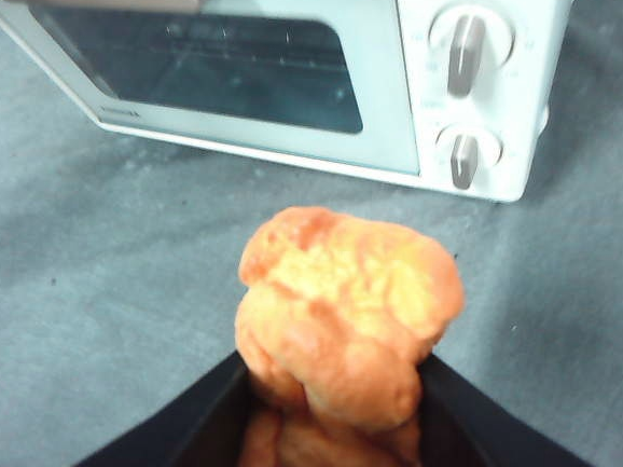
<question>Can you see the tabletop?</question>
<answer>yes</answer>
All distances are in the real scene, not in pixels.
<question>How much is the distance from the spot at pixel (372, 207) to the spot at pixel (277, 371)? Round it. Tell me briefly.</question>
<answer>Close to 28 cm.</answer>
